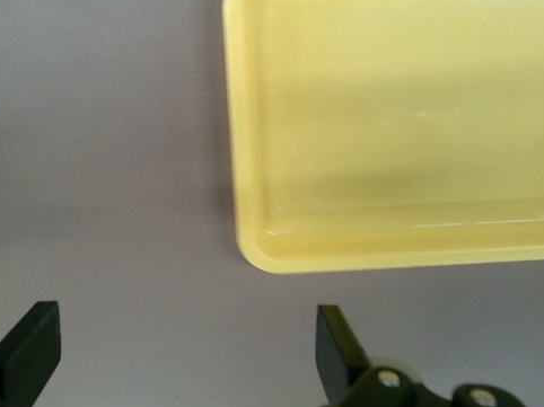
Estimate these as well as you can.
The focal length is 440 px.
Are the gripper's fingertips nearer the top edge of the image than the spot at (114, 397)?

yes

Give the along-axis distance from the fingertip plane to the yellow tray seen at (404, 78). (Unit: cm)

21.8 cm

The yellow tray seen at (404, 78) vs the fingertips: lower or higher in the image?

higher

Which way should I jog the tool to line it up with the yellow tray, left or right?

right

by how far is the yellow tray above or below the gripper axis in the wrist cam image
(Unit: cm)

up by 9.9 cm

